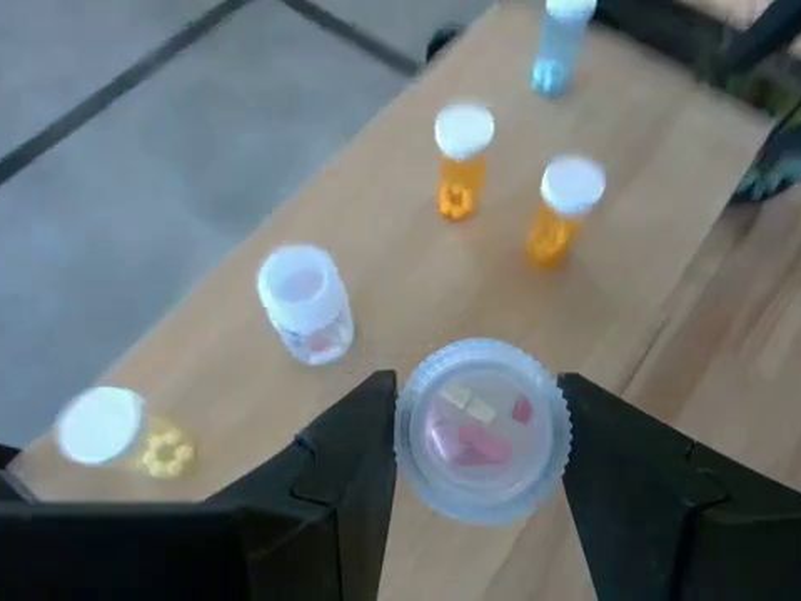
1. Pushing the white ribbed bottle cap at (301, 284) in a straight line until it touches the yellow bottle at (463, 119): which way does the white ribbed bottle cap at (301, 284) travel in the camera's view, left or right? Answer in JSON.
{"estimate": "right"}
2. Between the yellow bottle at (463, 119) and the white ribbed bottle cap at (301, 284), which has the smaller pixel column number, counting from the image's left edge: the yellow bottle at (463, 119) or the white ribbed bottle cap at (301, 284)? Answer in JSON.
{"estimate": "the white ribbed bottle cap"}
